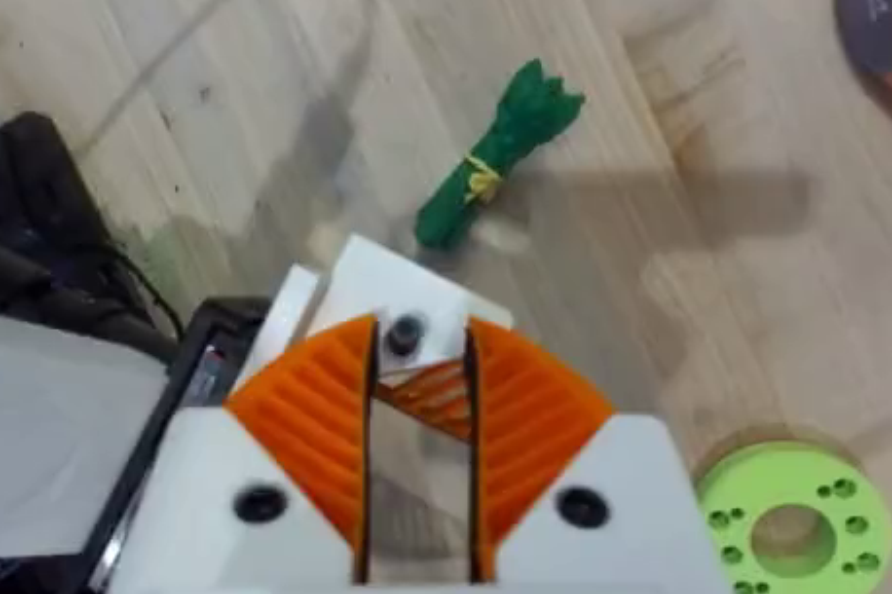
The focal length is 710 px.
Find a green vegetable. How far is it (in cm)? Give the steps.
Location: (495, 139)
Endpoints: (415, 235), (561, 78)
Apparent size = sqrt((561 - 415)^2 + (235 - 78)^2) = 214 px
True size: about 9.8 cm
Depth = focal length * true size / apparent size = 710 * 9.8 / 214 = 32.5 cm
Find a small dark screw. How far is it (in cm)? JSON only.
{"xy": [404, 334], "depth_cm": 20.1}
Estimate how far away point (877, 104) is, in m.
0.32
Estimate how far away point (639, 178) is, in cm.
34.6
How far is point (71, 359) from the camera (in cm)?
17.8
